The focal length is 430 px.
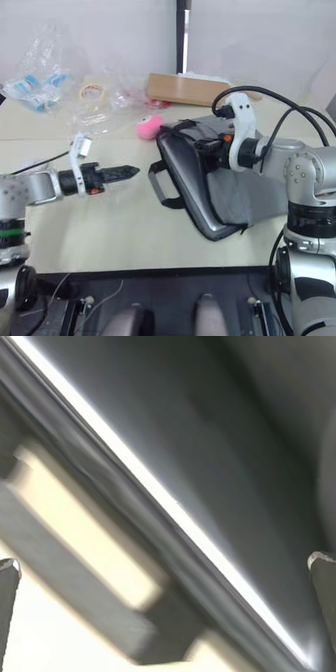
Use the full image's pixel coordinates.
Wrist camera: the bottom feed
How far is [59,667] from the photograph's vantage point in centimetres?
15.4

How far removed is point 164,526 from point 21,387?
0.294ft

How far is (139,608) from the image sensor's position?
0.648 feet

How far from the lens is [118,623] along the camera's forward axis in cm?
18.3

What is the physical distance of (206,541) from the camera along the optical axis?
21.5 cm

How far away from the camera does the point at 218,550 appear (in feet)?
0.717

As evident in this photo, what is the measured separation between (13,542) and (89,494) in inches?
1.93

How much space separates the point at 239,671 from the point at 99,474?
0.446 feet

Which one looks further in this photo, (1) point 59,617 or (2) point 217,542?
(2) point 217,542

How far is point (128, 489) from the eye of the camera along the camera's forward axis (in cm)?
20.0

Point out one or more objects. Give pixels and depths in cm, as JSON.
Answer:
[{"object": "laptop", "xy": [139, 444], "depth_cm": 21.1}]

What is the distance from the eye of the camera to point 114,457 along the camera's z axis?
197mm

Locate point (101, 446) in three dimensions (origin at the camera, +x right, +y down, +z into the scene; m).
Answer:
(-0.030, -0.026, 0.193)

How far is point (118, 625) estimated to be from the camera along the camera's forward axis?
18.3 centimetres

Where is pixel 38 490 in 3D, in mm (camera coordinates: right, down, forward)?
(-58, -6, 188)

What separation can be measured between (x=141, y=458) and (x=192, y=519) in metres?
0.039
